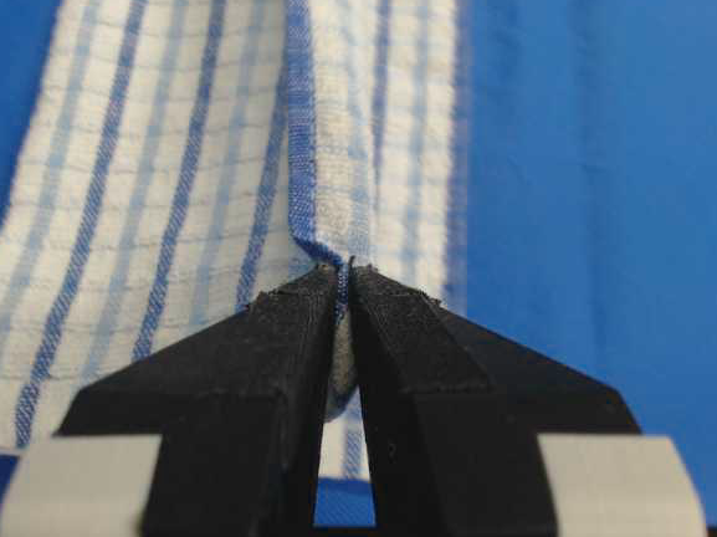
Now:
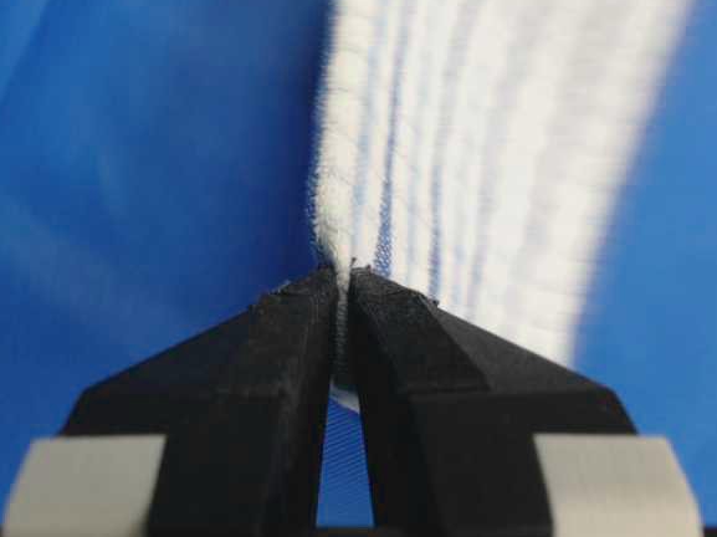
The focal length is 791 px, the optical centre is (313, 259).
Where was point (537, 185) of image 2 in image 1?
[268, 111]
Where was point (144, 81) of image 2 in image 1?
out of view
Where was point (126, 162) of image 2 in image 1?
out of view
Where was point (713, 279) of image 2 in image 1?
[482, 164]
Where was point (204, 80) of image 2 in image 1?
out of view
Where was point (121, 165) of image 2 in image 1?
out of view
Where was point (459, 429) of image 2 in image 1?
on the gripper
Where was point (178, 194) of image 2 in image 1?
out of view
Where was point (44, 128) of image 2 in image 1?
out of view
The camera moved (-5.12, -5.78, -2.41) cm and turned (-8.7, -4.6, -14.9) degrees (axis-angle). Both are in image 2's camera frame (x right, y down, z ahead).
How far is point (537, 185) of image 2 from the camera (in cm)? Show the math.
In image 1: (268, 111)
Lens distortion: small
Corrected for the turn = (268, 111) rotated by (8.7, 4.6, 14.9) degrees = (388, -15)
Shift in y = -15 − 185 = -200 px
Pixels from centre = -15 − 259 = -274 px
Depth = (focal length × move down − pixels from centre × move ahead) / shift = (791 × (-5.78) − (-274) × (-2.41)) / (-200) = (-4571.98 − 660.34) / (-200) = -5232.32 / (-200) = 26.2 cm
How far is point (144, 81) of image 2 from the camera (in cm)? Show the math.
In image 1: out of view, so can't triangulate
Depth ≈ 26.4 cm
